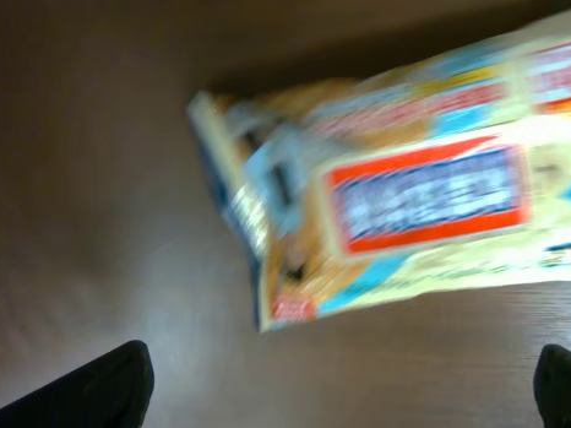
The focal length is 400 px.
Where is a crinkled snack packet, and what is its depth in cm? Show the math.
Pixel: (477, 169)
Opposite edges: (440, 55), (466, 287)
Apparent size = √((466 − 440)² + (287 − 55)²) = 233 px
Physical size ≈ 11.0 cm
Depth = focal length × physical size / apparent size = 400 × 11.0 / 233 = 18.9 cm
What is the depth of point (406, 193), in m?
0.181
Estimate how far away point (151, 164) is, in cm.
24.3
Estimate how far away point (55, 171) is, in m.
0.256
